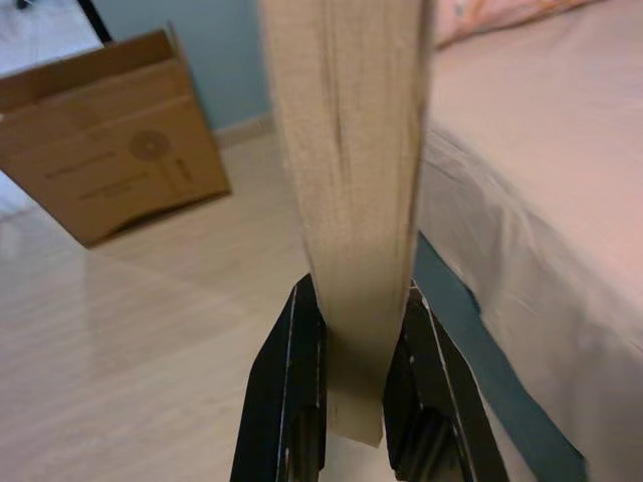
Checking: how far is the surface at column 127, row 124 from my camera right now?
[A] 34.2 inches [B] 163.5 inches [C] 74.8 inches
A
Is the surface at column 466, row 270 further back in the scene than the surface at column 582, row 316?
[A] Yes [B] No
A
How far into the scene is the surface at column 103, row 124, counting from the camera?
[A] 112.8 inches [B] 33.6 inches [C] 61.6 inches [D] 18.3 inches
B
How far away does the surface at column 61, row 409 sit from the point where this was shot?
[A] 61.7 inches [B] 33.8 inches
B
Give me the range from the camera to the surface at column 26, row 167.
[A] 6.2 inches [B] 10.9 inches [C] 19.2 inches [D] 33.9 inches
D
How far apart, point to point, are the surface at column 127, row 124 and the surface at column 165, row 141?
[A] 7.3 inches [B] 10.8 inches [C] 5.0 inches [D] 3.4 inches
D
